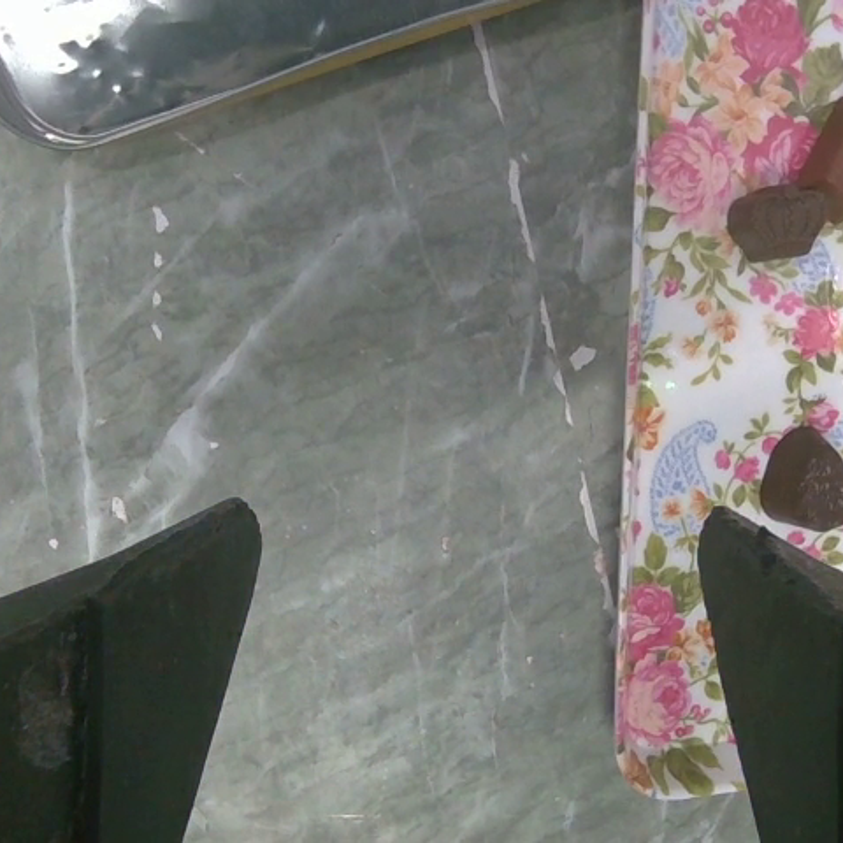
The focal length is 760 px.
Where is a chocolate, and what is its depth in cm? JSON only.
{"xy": [810, 492], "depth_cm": 24.9}
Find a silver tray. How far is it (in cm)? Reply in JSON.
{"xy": [90, 69], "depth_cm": 19.4}
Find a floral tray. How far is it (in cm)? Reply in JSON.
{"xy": [835, 341], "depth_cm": 25.7}
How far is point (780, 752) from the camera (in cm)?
10.5
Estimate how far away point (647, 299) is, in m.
0.241
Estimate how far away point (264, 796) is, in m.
0.241
